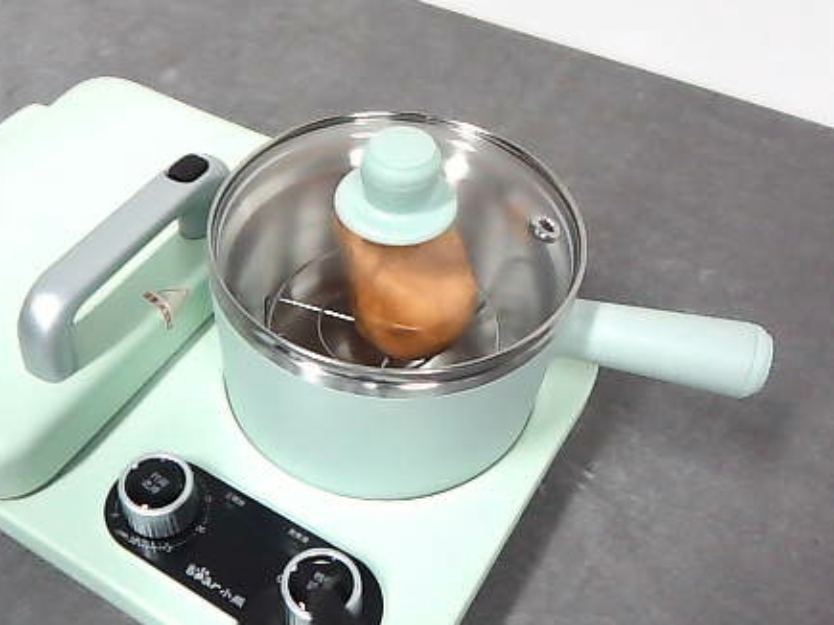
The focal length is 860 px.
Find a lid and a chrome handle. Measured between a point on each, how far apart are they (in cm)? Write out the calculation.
Lid: at (280, 280), depth ≈ 41.3 cm
Chrome handle: at (183, 192), depth ≈ 40.9 cm
Offset in the image plane ≈ 6.2 cm
Depth offset = 41.3 - 40.9 = 0.4 cm
Total distance = √(offset in the image plane² + depth offset²) = √(6.2² + 0.4²) = 6.2 cm
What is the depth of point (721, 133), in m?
0.632
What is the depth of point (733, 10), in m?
0.626
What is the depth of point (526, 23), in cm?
71.7
